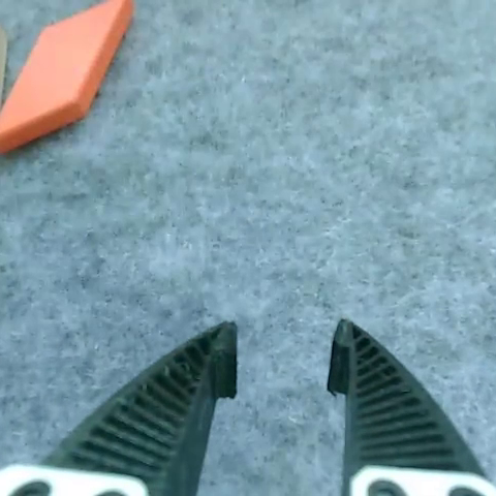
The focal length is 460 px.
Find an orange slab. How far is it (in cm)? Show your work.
Location: (55, 88)
Endpoints: (29, 58), (96, 93)
Apparent size = sqrt((96 - 29)^2 + (93 - 58)^2) = 76 px
Actual size ≈ 2.7 cm
Depth = focal length * actual size / apparent size = 460 * 2.7 / 76 = 16.3 cm
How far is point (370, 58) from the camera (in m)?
0.170
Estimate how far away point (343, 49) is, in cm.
17.2
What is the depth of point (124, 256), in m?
0.155
